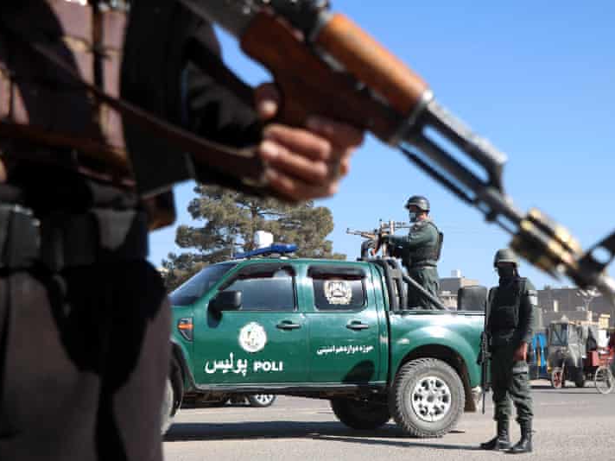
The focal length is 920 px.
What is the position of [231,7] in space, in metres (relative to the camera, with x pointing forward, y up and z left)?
(1.64, 0.40, 0.13)

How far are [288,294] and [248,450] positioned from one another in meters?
1.66

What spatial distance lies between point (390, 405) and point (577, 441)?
1981 millimetres

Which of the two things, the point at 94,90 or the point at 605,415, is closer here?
the point at 94,90

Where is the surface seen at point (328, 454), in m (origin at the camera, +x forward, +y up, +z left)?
(8.46, -2.06, -0.20)

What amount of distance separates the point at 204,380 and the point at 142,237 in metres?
7.55

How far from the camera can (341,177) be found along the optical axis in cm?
166

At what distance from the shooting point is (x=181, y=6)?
173cm

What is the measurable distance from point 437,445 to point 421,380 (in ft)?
2.50

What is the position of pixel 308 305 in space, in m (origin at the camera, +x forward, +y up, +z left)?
(9.64, -0.78, -0.01)

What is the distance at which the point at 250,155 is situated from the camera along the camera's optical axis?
1.62 meters

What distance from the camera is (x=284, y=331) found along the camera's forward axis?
30.8ft

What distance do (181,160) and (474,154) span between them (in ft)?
1.78

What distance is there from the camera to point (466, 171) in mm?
1721

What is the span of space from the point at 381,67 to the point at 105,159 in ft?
1.82

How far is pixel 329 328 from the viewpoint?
9.57 metres

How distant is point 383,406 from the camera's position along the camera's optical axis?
1111cm

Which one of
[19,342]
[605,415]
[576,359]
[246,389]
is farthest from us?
[576,359]

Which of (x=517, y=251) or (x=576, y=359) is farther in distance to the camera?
(x=576, y=359)

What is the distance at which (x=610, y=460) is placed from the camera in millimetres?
7885

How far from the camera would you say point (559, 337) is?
2986cm

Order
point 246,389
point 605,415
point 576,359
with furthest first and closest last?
point 576,359, point 605,415, point 246,389

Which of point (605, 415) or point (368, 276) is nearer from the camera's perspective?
point (368, 276)
